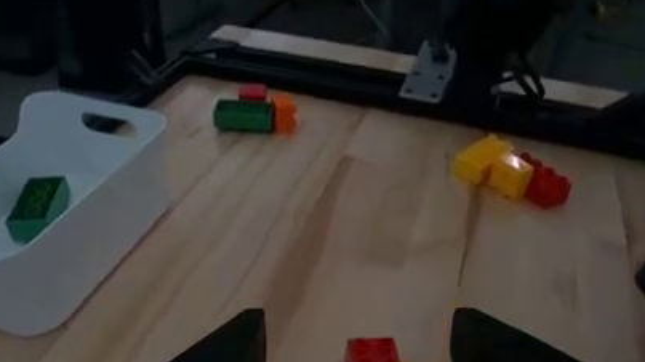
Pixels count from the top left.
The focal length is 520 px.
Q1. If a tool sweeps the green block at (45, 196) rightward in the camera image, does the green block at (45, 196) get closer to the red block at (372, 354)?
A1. Yes

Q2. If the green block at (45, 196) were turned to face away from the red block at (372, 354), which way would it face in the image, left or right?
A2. Left

